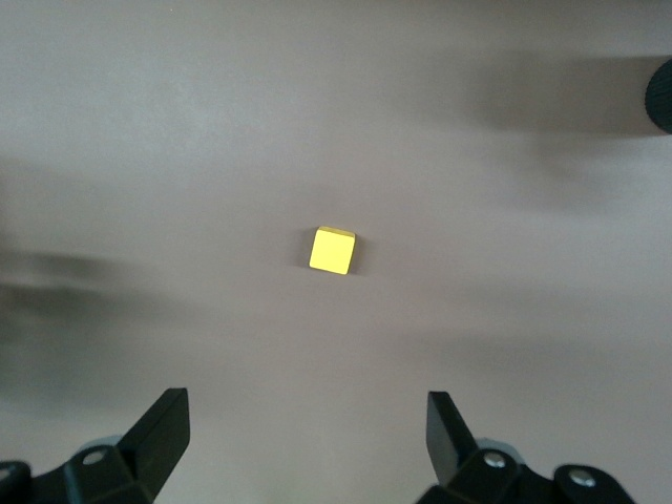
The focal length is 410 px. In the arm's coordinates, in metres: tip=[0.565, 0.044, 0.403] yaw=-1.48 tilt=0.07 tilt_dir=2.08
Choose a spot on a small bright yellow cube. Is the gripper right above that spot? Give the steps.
Small bright yellow cube: at (334, 244)
Spot straight below the gripper: (345, 259)
Gap right in the picture ≈ -0.014 m
Gap up in the picture ≈ 0.020 m
Picture right, in the arm's axes = (cos(yaw), sin(yaw)) = (cos(-1.48), sin(-1.48)) = (0.091, -0.996)
Picture up, in the arm's axes = (-sin(yaw), cos(yaw)) = (0.996, 0.091)
Move = gap right × picture right + gap up × picture up = -0.014 × (0.091, -0.996) + 0.020 × (0.996, 0.091) = (0.019, 0.016) m
New position = tip + move = (0.565, 0.044) + (0.019, 0.016) = (0.584, 0.060) m
Length of the move = √(0.019² + 0.016²) = 0.025 m
Lined up (within 0.02 m)? 0.025 ≥ 0.02, so no
